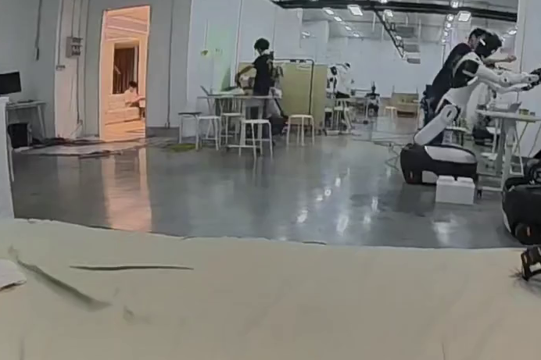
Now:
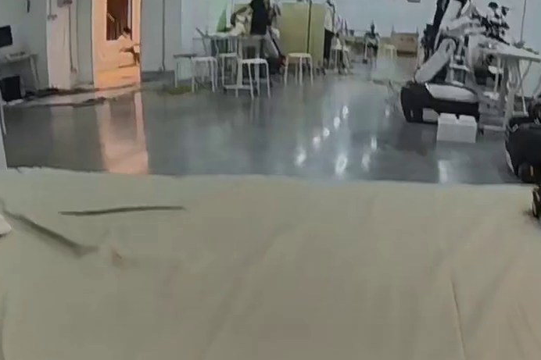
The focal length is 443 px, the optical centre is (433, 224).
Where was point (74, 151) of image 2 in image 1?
[79, 202]
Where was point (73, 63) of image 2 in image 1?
[79, 114]
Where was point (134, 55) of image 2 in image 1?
[139, 110]
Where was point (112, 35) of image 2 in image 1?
[119, 89]
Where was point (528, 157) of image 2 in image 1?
[524, 217]
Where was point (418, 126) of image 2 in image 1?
[417, 188]
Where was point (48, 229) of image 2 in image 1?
[61, 282]
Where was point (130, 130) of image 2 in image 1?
[133, 184]
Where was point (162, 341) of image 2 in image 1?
out of view
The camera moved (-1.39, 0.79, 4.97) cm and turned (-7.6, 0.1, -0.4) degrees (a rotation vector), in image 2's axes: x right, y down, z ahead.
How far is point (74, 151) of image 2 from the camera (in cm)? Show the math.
Match in image 1: (79, 202)
Lens distortion: too large to triangulate
Depth by eye ≈ 272.9 cm
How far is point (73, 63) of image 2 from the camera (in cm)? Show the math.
Match in image 1: (79, 114)
Lens distortion: too large to triangulate
Depth by eye ≈ 523.1 cm
